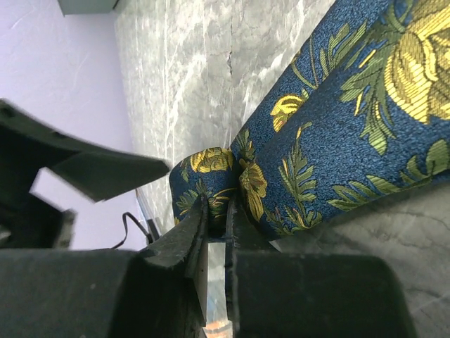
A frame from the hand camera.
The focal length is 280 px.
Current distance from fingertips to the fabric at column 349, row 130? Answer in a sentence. The fabric at column 349, row 130 is located 9.0 cm from the end effector's fingertips.
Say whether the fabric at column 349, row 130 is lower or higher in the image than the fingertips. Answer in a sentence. In the image, the fabric at column 349, row 130 appears higher than the fingertips.
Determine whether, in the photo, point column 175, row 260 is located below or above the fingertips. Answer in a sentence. Point column 175, row 260 appears below the fingertips in the photo.
